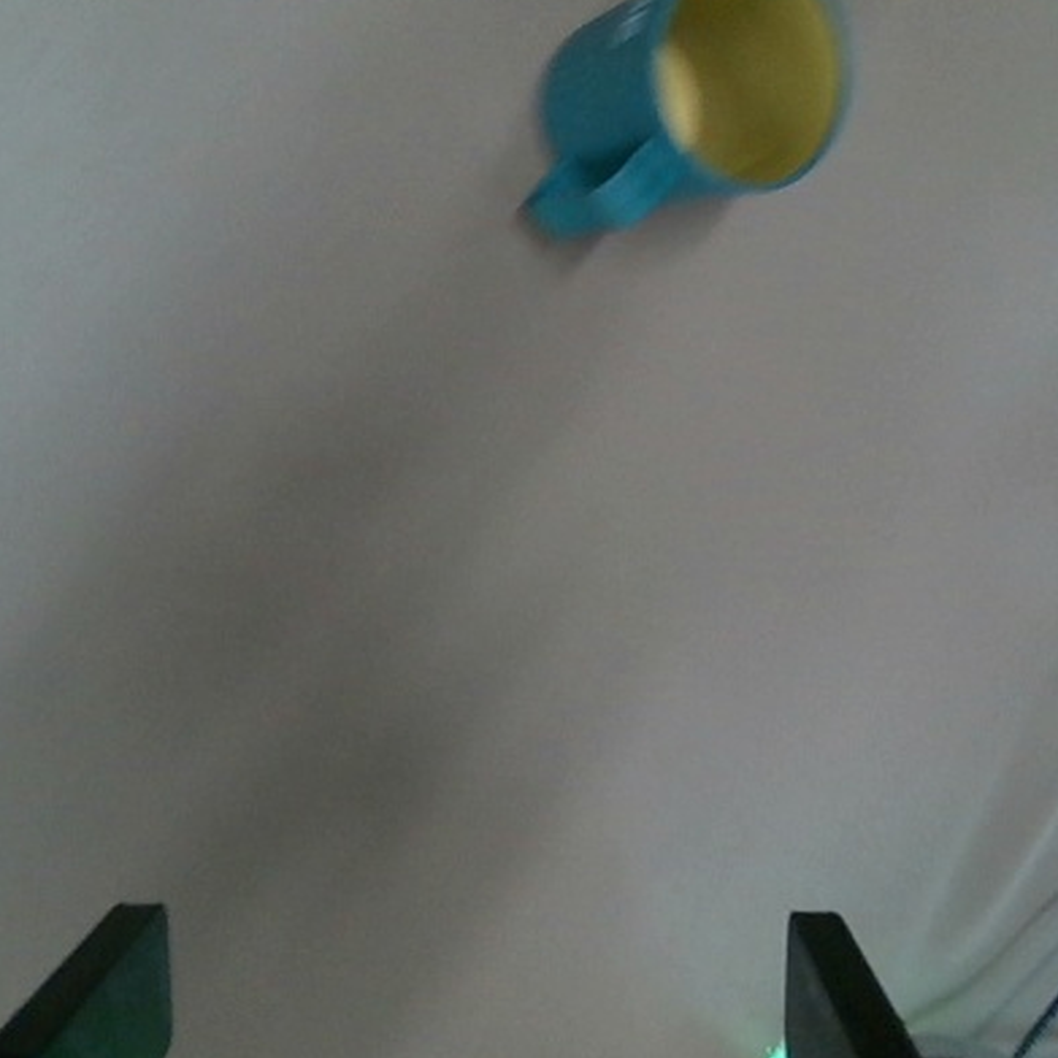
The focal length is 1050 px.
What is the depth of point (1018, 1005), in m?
0.662
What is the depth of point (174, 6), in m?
0.359
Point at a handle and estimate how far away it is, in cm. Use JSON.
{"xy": [572, 209], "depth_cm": 39.7}
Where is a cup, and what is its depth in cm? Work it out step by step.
Pixel: (704, 87)
Edges: (542, 118), (843, 41)
Size in the image = sqrt((843 - 542)**2 + (118 - 41)**2) = 311 px
Real size ~ 11.5 cm
Distance from the camera = focal length * real size / size in the image = 1050 * 11.5 / 311 = 38.8 cm
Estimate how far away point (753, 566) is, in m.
0.511
